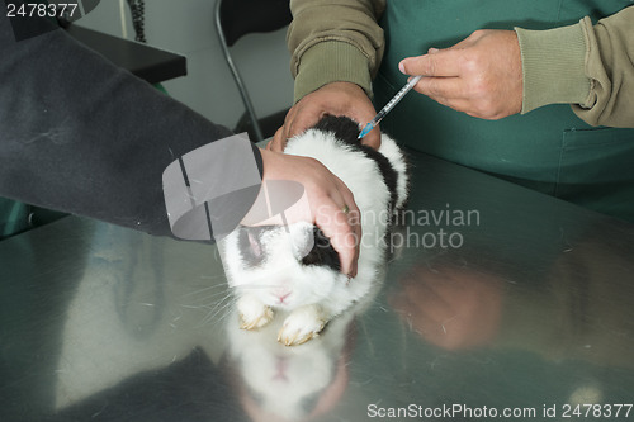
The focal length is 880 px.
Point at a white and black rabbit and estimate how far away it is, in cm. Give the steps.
Position in the image: (318, 269)
Edge pixels: (258, 327), (384, 134)
Apparent size = √((384 − 258)² + (327 − 134)²) = 230 px
Physical size ≈ 22.8 cm
Distance = focal length × physical size ÷ apparent size = 880 × 22.8 ÷ 230 = 87.2 cm
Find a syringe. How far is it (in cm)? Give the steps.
Position in the image: (389, 105)
Edge pixels: (358, 138), (419, 76)
Apparent size = √((419 − 358)² + (138 − 76)²) = 87 px
Physical size ≈ 9.7 cm
Distance = focal length × physical size ÷ apparent size = 880 × 9.7 ÷ 87 = 98.1 cm
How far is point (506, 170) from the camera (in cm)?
104.9
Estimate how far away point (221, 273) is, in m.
0.917
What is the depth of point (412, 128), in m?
1.119
